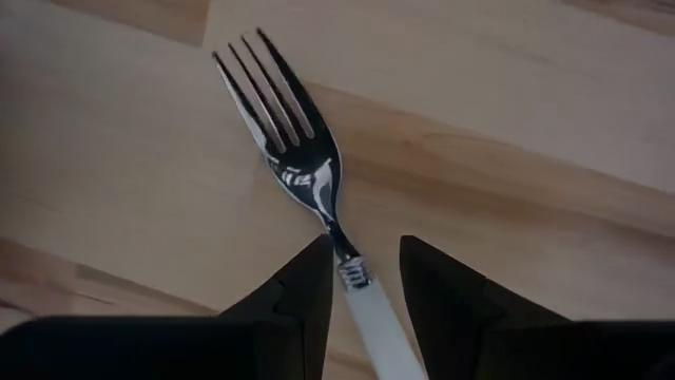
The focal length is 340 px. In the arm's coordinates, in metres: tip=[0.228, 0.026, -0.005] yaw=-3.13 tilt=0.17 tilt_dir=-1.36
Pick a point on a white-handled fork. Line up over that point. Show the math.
White-handled fork: at (300, 157)
Going straight down, the gripper lands at: (369, 242)
Offset right in the image ~ -0.024 m
Offset up in the image ~ 0.030 m
Image right, in the arm's axes = (cos(yaw), sin(yaw)) = (cos(-3.13), sin(-3.13)) = (-1.000, -0.012)
Image up, in the arm's axes = (-sin(yaw), cos(yaw)) = (0.012, -1.000)
Move = offset right * image right + offset up * image up = -0.024 * (-1.000, -0.012) + 0.030 * (0.012, -1.000) = (0.024, -0.030) m
Target = tip + move = (0.228, 0.026) + (0.024, -0.030) = (0.252, -0.004) m
Length of the move = sqrt(0.024**2 + (-0.030)**2) = 0.038 m
Lined up to begin with (within 0.02 m)? 0.038 >= 0.02, so no
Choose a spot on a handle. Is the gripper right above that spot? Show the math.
Handle: at (369, 317)
Going straight down, the gripper lands at: (369, 242)
Offset right in the image ~ 0.000 m
Offset up in the image ~ -0.028 m
Image right, in the arm's axes = (cos(yaw), sin(yaw)) = (cos(-3.13), sin(-3.13)) = (-1.000, -0.012)
Image up, in the arm's axes = (-sin(yaw), cos(yaw)) = (0.012, -1.000)
Move = offset right * image right + offset up * image up = 0.000 * (-1.000, -0.012) + (-0.028) * (0.012, -1.000) = (0.000, 0.028) m
Target = tip + move = (0.228, 0.026) + (0.000, 0.028) = (0.228, 0.054) m
Length of the move = sqrt(0.000**2 + 0.028**2) = 0.028 m
Lined up (within 0.02 m)? 0.028 >= 0.02, so no
